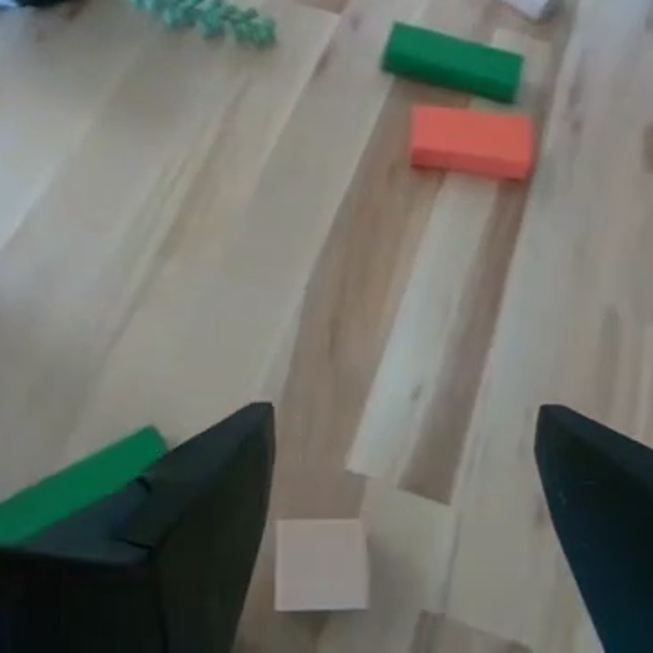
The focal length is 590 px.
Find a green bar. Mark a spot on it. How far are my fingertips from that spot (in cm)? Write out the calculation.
Where the fingertips would meet: pixel (417, 434), depth ≈ 11.0 cm
Green bar: pixel (434, 57), depth ≈ 31.7 cm
Ahead = object depth - fingertip depth = 31.7 - 11.0 = 20.7 cm
Right of the fingertips ≈ 2.9 cm
Down from the fingertips ≈ -16.8 cm
Straight-line distance = √(ahead² + right² + down²) = √(20.7² + 2.9² + (-16.8)²) = 26.8 cm
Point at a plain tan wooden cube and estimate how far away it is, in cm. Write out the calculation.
Pixel: (320, 565)
Edge pixels: (276, 565), (367, 565)
Apparent size = 367 - 276 = 91 px
True size ≈ 3.3 cm
Distance from the camera = focal length · true size / apparent size = 590 · 3.3 / 91 = 21.4 cm
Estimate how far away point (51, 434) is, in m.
0.233
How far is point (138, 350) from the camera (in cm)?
24.9
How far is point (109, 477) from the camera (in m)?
0.216
